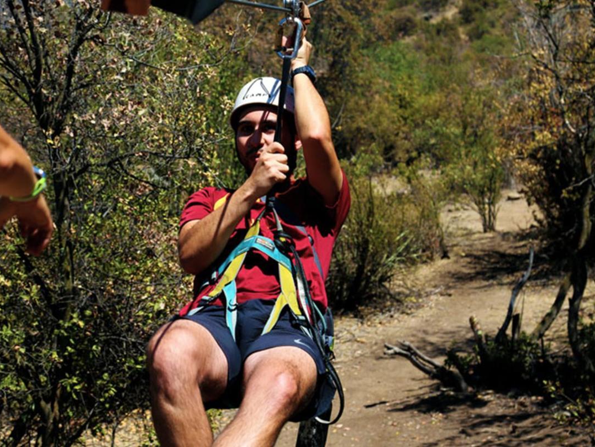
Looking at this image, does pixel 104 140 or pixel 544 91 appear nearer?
pixel 104 140

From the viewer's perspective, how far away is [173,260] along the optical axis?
526cm

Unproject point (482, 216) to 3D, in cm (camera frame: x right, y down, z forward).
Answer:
(349, -14, 1669)

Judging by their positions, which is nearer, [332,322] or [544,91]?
[332,322]

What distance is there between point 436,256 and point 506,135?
7.61 ft

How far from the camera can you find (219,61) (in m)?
6.42

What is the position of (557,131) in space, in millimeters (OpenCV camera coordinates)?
(3164, -1112, 10723)

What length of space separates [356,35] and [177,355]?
1983cm

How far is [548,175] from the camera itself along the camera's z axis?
12343 mm

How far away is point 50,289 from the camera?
5113 millimetres

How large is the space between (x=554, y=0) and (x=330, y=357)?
462cm

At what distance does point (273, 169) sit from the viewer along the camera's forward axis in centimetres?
315

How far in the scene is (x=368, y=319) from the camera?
12173mm

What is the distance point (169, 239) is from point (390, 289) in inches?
326

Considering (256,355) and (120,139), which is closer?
(256,355)

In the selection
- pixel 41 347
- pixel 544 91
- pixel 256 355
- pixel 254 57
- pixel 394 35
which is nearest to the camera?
pixel 256 355

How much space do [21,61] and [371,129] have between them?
19795 mm

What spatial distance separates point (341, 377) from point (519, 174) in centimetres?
655

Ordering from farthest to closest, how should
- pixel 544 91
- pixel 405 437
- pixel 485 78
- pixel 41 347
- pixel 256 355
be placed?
1. pixel 485 78
2. pixel 544 91
3. pixel 405 437
4. pixel 41 347
5. pixel 256 355

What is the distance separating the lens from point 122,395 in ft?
17.3

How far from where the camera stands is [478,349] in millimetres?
8664

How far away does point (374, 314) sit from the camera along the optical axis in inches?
486

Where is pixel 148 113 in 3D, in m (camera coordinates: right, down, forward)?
(-0.86, -0.63, 5.07)
